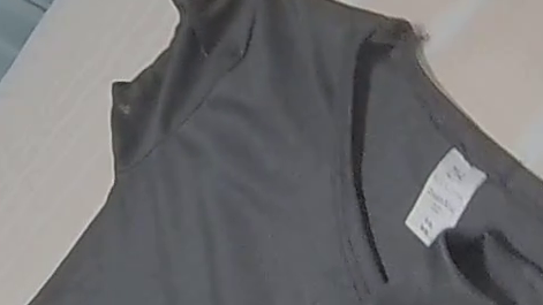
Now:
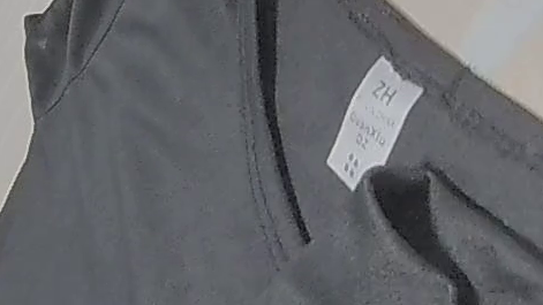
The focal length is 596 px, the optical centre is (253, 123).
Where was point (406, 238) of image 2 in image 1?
[467, 277]
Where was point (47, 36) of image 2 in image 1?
[134, 102]
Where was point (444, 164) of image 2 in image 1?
[499, 227]
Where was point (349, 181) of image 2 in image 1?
[425, 238]
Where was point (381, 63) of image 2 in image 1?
[453, 154]
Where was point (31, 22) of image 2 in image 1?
[118, 88]
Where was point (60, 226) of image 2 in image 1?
[141, 267]
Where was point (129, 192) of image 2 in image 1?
[221, 241]
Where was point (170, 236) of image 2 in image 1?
[261, 276]
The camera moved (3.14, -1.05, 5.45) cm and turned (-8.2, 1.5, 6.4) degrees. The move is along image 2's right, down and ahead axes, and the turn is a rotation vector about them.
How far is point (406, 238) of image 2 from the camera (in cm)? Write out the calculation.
Match in image 1: (467, 277)
Lens distortion: too large to triangulate
Depth ~ 12.3 cm
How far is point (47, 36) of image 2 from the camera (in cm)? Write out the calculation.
Match in image 1: (134, 102)
Lens distortion: too large to triangulate
Depth ~ 39.8 cm
